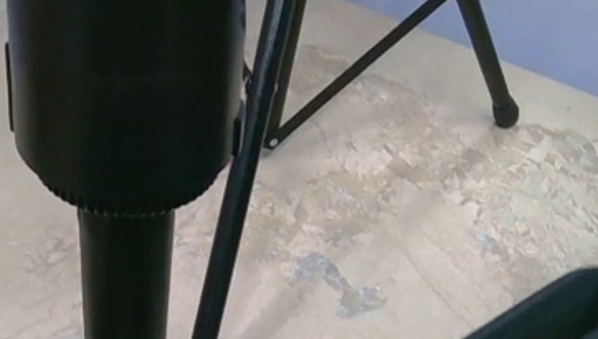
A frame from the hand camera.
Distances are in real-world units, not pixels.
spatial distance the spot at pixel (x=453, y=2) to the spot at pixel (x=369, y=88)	155 millimeters
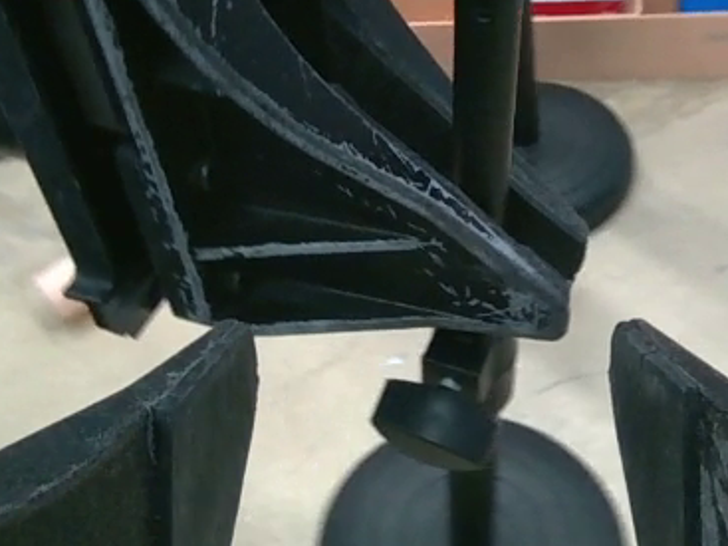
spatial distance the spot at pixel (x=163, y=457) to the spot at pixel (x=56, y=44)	86 millimeters
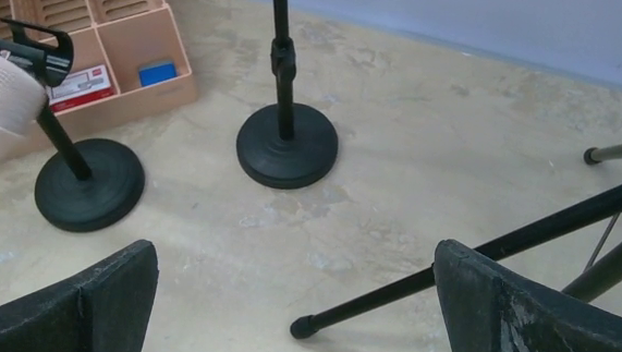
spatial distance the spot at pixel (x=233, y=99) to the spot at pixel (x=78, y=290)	491 millimeters
